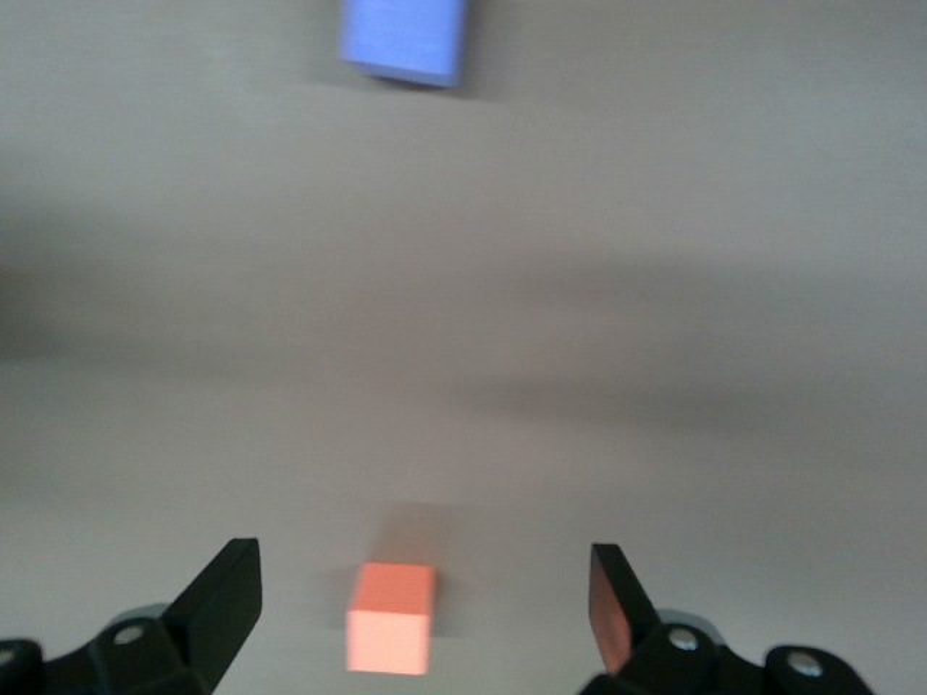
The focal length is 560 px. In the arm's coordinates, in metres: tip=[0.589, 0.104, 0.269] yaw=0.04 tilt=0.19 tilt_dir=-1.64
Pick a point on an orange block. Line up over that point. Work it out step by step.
Orange block: at (391, 608)
Where the gripper would land: (456, 321)
Offset right in the picture ~ -0.055 m
Offset up in the picture ~ -0.227 m
Picture right, in the arm's axes = (cos(yaw), sin(yaw)) = (cos(0.04), sin(0.04)) = (0.999, 0.040)
Picture up, in the arm's axes = (-sin(yaw), cos(yaw)) = (-0.040, 0.999)
Move = offset right * picture right + offset up * picture up = -0.055 * (0.999, 0.040) + (-0.227) * (-0.040, 0.999) = (-0.046, -0.229) m
New position = tip + move = (0.589, 0.104) + (-0.046, -0.229) = (0.543, -0.125) m
Length of the move = sqrt((-0.046)**2 + (-0.229)**2) = 0.234 m
Lined up already (within 0.02 m)? 0.234 >= 0.02, so no
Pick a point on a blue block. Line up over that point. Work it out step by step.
Blue block: at (400, 39)
Where the gripper would land: (456, 321)
Offset right in the picture ~ -0.025 m
Offset up in the picture ~ 0.177 m
Picture right, in the arm's axes = (cos(yaw), sin(yaw)) = (cos(0.04), sin(0.04)) = (0.999, 0.040)
Picture up, in the arm's axes = (-sin(yaw), cos(yaw)) = (-0.040, 0.999)
Move = offset right * picture right + offset up * picture up = -0.025 * (0.999, 0.040) + 0.177 * (-0.040, 0.999) = (-0.032, 0.176) m
New position = tip + move = (0.589, 0.104) + (-0.032, 0.176) = (0.557, 0.280) m
Length of the move = sqrt((-0.032)**2 + 0.176**2) = 0.179 m
Lined up already (within 0.02 m)? 0.179 >= 0.02, so no
